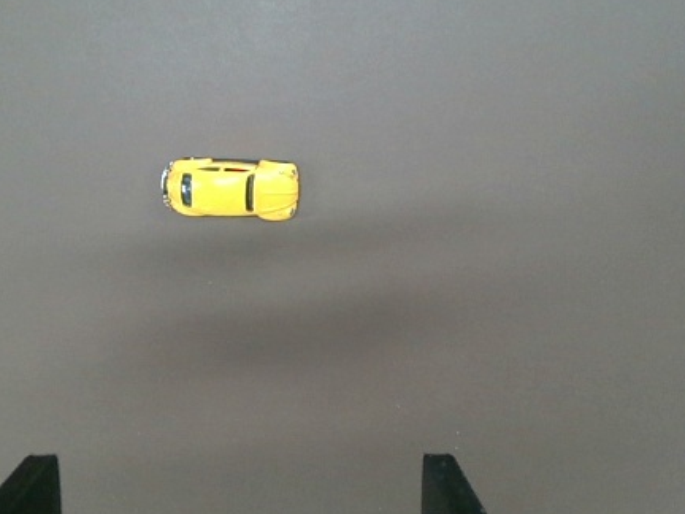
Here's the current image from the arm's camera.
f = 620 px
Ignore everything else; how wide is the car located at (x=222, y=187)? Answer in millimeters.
Approx. 45mm.

